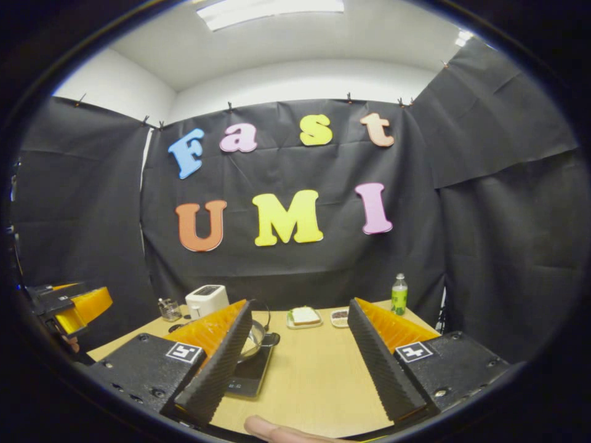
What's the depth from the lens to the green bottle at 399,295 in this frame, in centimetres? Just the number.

61.7

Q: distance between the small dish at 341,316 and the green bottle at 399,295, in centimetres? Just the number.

25.8

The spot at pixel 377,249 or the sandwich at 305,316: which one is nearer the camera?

sandwich at 305,316

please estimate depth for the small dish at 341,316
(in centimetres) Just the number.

71.3

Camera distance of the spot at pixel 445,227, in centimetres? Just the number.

89.5

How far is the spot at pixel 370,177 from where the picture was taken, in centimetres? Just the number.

105.3

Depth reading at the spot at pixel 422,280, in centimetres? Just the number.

90.9

